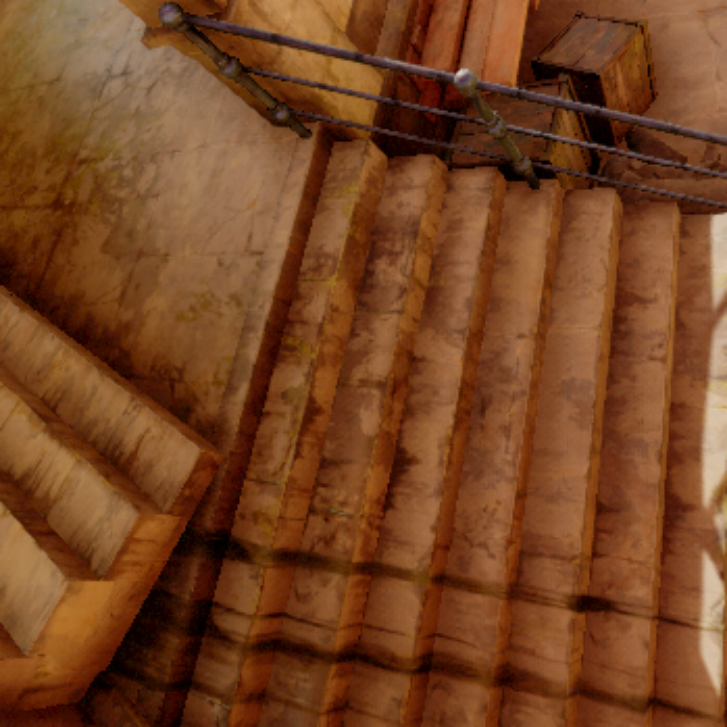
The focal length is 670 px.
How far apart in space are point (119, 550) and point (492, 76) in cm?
304

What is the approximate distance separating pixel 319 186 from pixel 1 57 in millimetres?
3923

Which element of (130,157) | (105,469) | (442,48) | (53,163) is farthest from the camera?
(53,163)

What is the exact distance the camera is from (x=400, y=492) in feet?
10.8

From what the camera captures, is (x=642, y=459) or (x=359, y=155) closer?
(x=642, y=459)

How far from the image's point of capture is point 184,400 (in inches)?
138

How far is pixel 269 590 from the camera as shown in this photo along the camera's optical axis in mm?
3173

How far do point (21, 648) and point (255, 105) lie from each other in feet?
8.55

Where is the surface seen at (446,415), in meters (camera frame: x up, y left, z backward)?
(-0.24, -0.42, -3.27)

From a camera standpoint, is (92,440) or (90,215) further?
(90,215)

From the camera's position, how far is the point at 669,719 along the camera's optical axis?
306 cm

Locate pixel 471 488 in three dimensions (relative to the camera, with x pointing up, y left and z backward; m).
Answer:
(-0.59, -0.55, -3.29)

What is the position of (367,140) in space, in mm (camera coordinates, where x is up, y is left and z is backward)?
(1216, -34, -3519)

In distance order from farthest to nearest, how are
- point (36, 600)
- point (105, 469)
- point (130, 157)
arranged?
point (130, 157) → point (105, 469) → point (36, 600)

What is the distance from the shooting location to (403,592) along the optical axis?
316 cm

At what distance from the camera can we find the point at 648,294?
3367 mm

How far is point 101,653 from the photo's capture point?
323 centimetres

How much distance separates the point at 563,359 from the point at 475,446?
2.07 feet

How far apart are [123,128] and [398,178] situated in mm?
2068

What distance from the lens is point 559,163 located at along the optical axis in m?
3.81

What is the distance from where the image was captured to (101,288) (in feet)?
13.6

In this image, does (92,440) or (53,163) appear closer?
(92,440)

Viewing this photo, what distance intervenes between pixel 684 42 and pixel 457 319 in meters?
3.11
